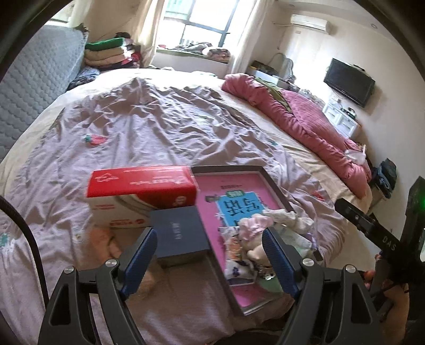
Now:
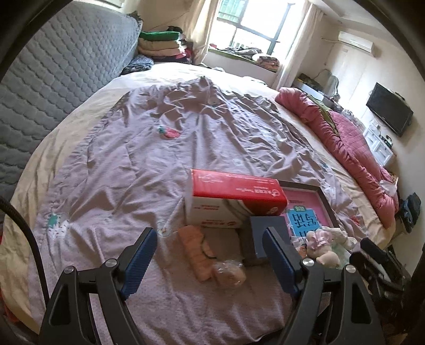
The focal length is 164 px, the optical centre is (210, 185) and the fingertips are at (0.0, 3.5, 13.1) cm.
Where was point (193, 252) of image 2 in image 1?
[102, 255]
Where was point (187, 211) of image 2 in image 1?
[94, 214]
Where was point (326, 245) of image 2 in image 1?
[262, 233]
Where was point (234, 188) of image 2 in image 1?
[128, 183]
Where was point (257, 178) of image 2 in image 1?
[162, 168]
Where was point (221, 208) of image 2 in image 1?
[117, 206]
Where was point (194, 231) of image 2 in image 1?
[100, 233]
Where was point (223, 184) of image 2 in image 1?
[118, 181]
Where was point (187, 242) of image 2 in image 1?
[97, 245]
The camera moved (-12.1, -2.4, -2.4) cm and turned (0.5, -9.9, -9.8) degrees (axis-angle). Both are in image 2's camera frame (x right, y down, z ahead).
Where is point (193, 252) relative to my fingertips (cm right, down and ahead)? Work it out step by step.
In image 1: (102, 255)
Lens distortion: too large to triangulate
Depth by eye ~ 24.7 cm
Right of the camera ~ -2.7 cm
Down from the camera ~ 10.8 cm
Offset = (right, down, depth) - fingertips = (-2.7, 10.8, 24.7) - (0.0, 3.5, 13.1) = (-2.7, 7.3, 11.6) cm
Between the fingers? no
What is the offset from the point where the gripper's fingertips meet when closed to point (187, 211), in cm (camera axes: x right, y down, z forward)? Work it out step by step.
In image 1: (94, 214)
Lens distortion: too large to triangulate
Depth by eye ~ 27.6 cm
Right of the camera = (x - centre x) * depth / focal length = (187 - 210) * 27.6 / 164 = -3.9 cm
Down from the camera = (y - centre y) * depth / focal length = (211 - 185) * 27.6 / 164 = 4.4 cm
Offset = (right, down, depth) - fingertips = (-3.9, 4.4, 27.6) - (0.0, 3.5, 13.1) = (-3.9, 0.9, 14.5) cm
Between the fingers? no
